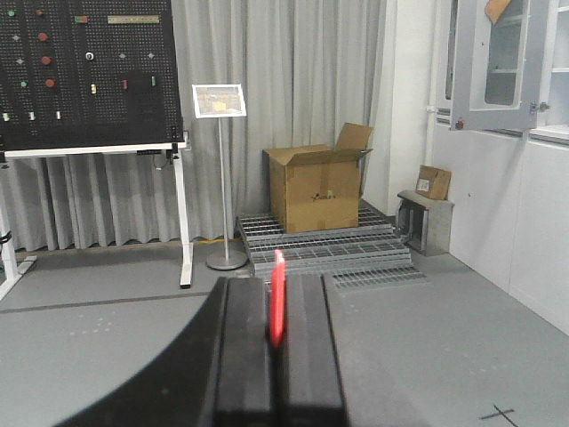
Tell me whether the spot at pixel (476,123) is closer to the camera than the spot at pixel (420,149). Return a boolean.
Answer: true
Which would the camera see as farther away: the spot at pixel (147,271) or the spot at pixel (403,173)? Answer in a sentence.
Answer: Depth comparison of the spot at pixel (147,271) and the spot at pixel (403,173): the farther is the spot at pixel (403,173).
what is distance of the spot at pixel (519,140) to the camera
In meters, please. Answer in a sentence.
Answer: Seen from the camera, the spot at pixel (519,140) lies at a depth of 2.2 m.
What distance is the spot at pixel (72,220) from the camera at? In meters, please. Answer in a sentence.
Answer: Looking through the camera, the spot at pixel (72,220) is about 3.0 m away.
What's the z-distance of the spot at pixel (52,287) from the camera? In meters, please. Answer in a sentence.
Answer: The image puts the spot at pixel (52,287) at a depth of 2.5 m.
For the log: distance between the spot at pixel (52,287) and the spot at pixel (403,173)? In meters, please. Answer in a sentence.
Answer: The spot at pixel (52,287) and the spot at pixel (403,173) sit about 2.4 m from each other.
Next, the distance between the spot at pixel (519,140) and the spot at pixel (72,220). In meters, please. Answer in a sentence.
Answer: Between the spot at pixel (519,140) and the spot at pixel (72,220), the distance is 2.7 m.
